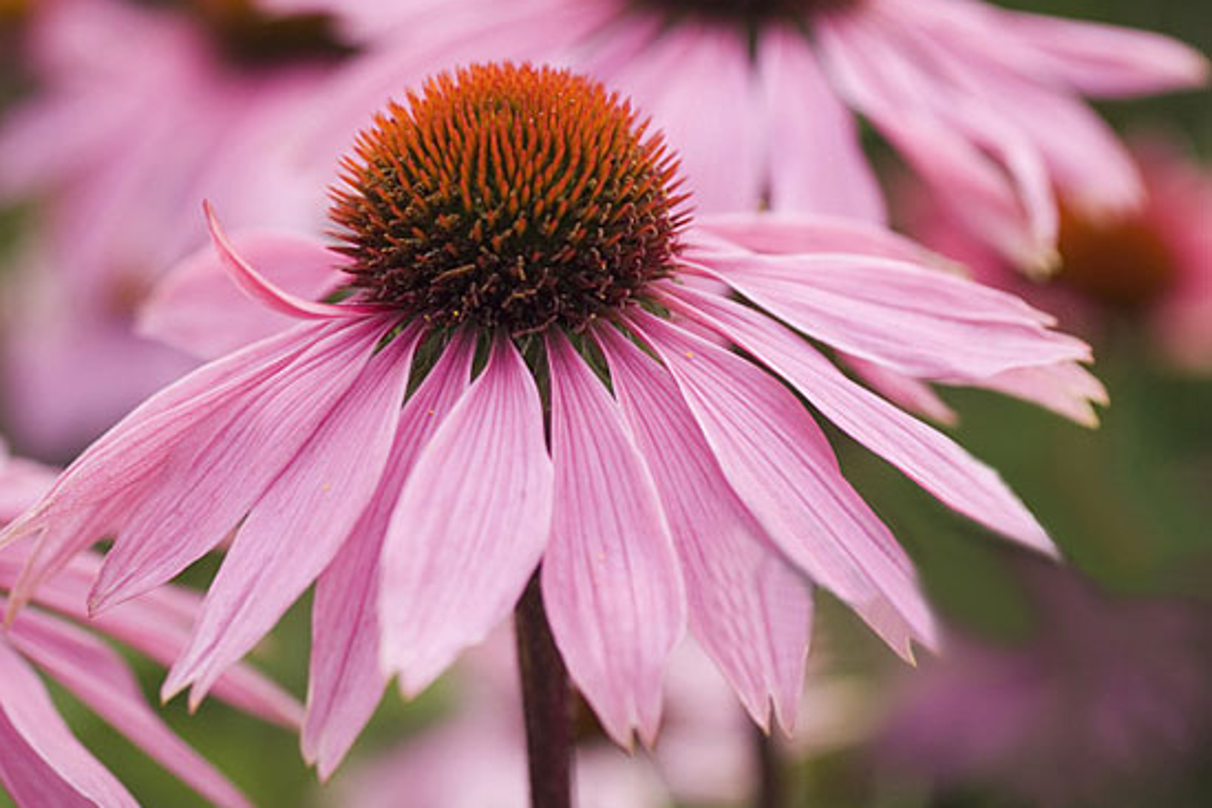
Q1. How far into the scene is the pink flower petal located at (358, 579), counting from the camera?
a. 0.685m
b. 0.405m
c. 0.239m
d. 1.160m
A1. c

